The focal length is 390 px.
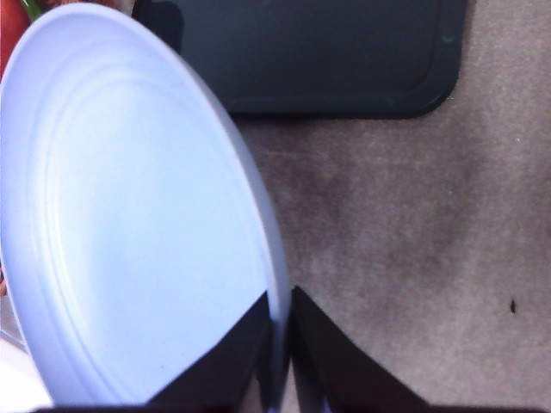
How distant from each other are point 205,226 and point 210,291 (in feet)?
0.081

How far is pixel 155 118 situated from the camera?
0.148 metres

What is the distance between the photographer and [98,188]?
0.626 ft

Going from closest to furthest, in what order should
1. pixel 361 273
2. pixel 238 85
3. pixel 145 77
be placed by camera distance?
pixel 145 77
pixel 361 273
pixel 238 85

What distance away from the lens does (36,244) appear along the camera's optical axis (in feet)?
0.715

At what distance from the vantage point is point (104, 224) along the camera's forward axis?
195mm

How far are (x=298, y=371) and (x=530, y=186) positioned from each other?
14.6 centimetres

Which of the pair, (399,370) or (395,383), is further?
(399,370)

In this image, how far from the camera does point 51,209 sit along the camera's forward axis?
0.699ft

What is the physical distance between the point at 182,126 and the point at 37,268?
0.473 ft

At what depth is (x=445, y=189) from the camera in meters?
0.198

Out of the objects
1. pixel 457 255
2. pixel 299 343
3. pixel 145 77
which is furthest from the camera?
pixel 457 255

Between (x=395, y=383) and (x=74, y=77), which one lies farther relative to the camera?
(x=74, y=77)

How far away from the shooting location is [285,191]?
0.244 metres

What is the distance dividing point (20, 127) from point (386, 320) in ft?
0.681

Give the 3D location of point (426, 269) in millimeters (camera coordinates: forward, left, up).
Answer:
(196, -72, -32)

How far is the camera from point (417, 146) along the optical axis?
208mm

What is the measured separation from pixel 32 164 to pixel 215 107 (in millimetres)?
159

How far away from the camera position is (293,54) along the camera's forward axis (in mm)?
254

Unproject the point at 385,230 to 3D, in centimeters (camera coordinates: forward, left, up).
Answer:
(20.9, -5.5, -1.3)

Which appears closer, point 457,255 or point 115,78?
point 115,78

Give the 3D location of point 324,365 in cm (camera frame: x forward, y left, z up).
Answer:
(7.7, -0.8, -3.2)

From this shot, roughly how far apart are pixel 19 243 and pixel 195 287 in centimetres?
12.7
